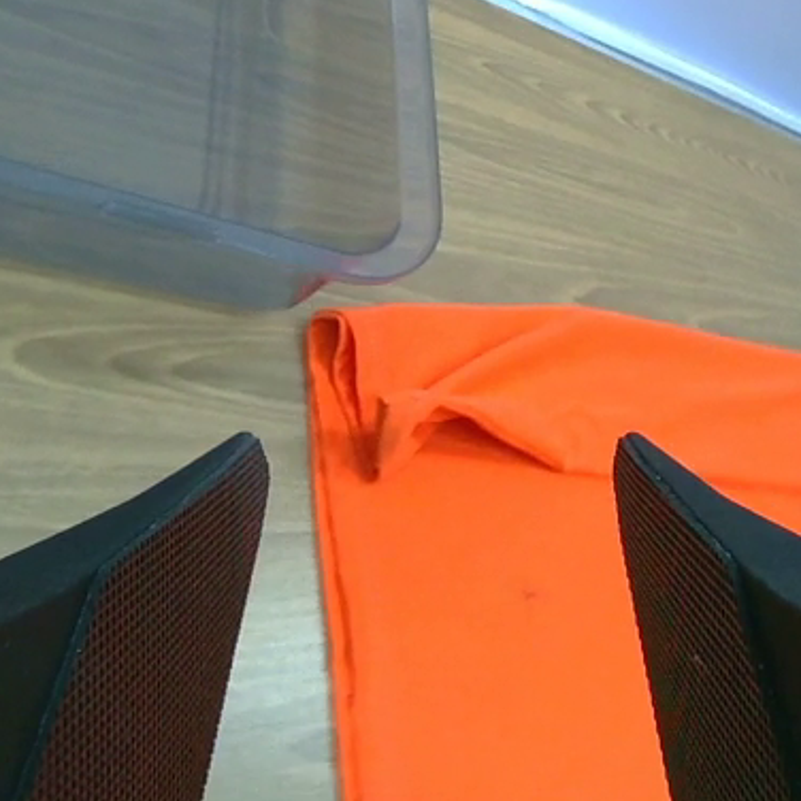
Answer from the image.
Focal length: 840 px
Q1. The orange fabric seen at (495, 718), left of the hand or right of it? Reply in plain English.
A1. For the orange fabric, it's right.

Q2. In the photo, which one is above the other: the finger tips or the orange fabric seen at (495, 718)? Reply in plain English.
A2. In the photo, the finger tips are above the orange fabric seen at (495, 718).

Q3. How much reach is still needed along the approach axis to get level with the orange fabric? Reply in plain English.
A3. About 0.016 m along the axis.

